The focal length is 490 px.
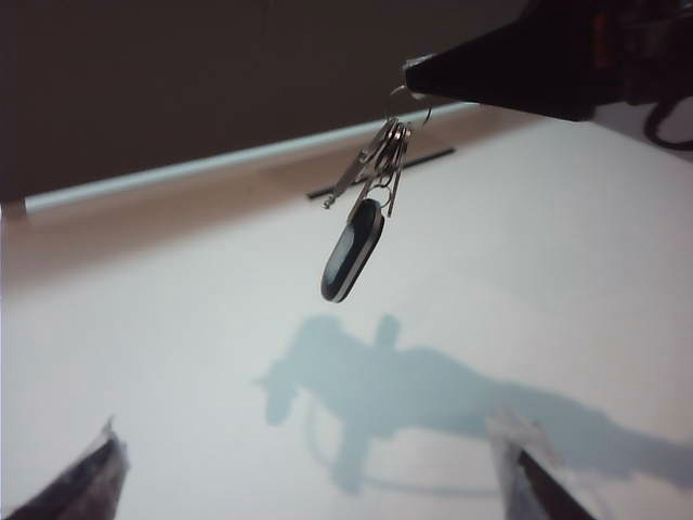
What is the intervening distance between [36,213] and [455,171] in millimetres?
615

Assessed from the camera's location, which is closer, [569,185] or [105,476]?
[105,476]

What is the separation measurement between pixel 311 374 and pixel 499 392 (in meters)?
0.179

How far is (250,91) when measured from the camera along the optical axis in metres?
0.676

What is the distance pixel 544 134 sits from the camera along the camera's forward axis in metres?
1.076

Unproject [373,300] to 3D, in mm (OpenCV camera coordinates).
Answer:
(19, 44, 542)

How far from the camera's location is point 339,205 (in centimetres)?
69.6

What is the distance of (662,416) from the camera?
47.5 cm

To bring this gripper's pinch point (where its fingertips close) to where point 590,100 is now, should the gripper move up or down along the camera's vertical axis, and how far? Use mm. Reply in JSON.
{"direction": "up", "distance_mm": 103}

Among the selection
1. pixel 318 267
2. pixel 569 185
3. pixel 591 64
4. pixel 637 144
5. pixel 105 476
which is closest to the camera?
pixel 105 476

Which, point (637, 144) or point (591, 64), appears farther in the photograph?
point (637, 144)

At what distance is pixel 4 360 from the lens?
0.406 m

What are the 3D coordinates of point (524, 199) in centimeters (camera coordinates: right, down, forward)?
(27.6, -10.0, 80.5)

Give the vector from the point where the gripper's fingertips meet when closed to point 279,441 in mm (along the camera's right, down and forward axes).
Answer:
(-51, 105, 295)

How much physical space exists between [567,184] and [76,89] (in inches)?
30.16

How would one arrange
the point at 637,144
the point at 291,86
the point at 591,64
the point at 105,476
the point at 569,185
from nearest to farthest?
the point at 105,476
the point at 591,64
the point at 291,86
the point at 569,185
the point at 637,144

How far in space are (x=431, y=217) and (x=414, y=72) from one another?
1.566 feet

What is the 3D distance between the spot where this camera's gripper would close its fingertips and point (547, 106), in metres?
0.179

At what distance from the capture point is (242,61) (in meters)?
0.640

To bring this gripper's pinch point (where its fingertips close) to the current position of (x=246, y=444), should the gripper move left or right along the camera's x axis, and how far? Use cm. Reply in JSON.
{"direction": "left", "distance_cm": 7.6}

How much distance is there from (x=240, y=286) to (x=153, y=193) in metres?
0.213

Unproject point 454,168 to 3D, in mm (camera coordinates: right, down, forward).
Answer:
(172, -162, 859)

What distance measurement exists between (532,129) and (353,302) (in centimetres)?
75.9

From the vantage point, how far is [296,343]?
473 mm

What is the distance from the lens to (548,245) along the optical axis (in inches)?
27.55

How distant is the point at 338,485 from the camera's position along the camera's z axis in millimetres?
370

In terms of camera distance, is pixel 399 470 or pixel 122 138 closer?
pixel 399 470
